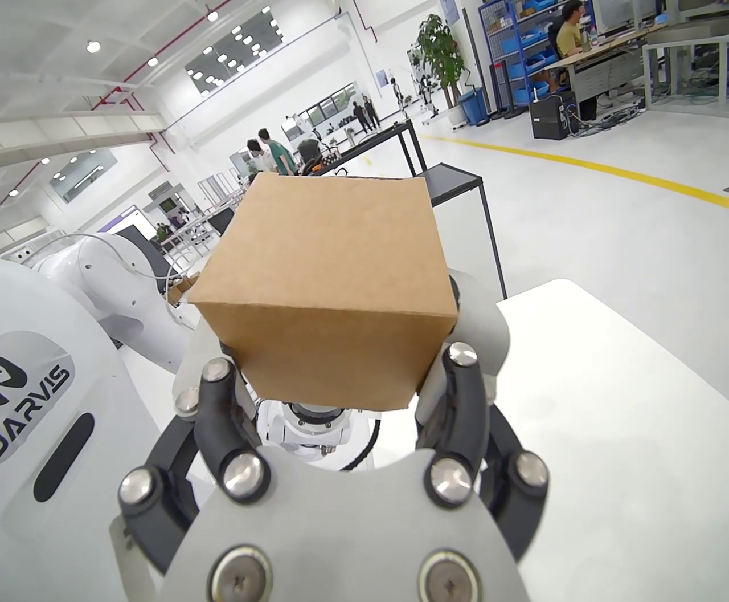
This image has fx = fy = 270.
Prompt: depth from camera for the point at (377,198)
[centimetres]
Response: around 11.1 centimetres

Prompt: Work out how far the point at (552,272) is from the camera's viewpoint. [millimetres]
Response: around 1642 millimetres

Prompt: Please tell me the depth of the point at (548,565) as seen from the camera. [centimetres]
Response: around 33.5 centimetres

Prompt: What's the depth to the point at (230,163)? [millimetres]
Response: around 5972 millimetres

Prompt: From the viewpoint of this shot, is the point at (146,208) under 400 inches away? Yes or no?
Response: yes

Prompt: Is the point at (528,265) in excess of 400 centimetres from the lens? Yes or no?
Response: no

